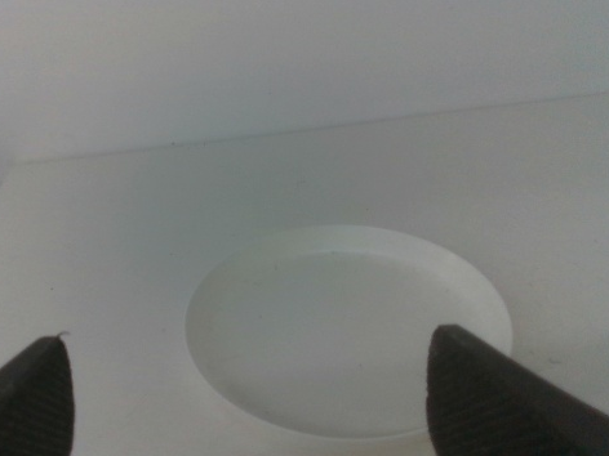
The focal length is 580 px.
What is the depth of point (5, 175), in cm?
62.2
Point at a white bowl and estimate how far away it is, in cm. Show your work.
Position in the image: (347, 330)
Endpoints: (186, 331), (511, 331)
Size in the image = 511 − 186 = 325 px
True size ≈ 17.8 cm
Depth = focal length × true size / size in the image = 580 × 17.8 / 325 = 31.8 cm
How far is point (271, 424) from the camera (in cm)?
27.5
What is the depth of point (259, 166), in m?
0.55
